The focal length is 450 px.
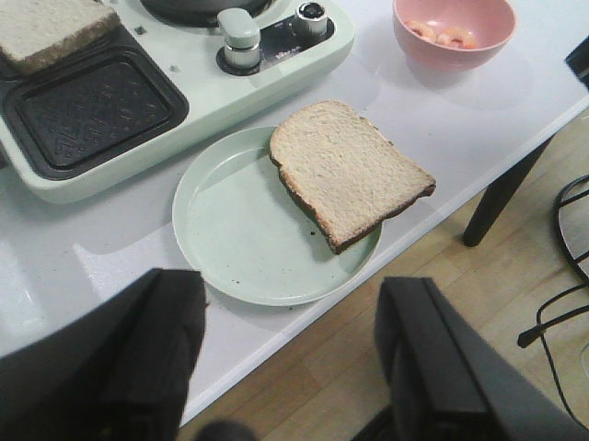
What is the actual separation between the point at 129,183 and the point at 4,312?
14.6 cm

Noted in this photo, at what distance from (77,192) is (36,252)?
71 mm

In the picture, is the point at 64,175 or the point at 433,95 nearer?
the point at 64,175

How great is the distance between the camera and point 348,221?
1.236 ft

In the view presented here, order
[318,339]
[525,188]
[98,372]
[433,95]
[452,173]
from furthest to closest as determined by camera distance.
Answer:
[525,188]
[318,339]
[433,95]
[452,173]
[98,372]

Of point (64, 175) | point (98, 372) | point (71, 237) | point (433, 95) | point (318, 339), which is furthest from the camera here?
point (318, 339)

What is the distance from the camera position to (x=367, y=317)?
116.4 cm

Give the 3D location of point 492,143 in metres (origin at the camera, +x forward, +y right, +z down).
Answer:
(0.474, 0.206, -0.059)

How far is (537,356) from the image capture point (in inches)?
44.90

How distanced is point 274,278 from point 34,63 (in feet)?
0.958

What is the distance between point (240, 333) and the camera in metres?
0.359

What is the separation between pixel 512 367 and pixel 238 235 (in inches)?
13.02

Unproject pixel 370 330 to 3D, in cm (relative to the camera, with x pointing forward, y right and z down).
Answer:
(114.6, 19.0, 33.0)

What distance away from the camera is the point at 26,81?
41.3 centimetres

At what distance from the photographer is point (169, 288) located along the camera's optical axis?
10.4cm

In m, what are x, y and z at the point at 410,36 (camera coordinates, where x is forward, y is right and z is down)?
(0.477, 0.121, -0.172)

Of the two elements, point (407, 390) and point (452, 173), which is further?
point (452, 173)

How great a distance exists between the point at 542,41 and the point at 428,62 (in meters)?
0.185

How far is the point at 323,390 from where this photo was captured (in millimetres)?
1064

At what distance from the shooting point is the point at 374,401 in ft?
3.469

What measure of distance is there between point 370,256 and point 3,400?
334 millimetres

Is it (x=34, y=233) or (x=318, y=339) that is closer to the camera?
(x=34, y=233)

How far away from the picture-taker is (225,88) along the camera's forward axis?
0.419 metres
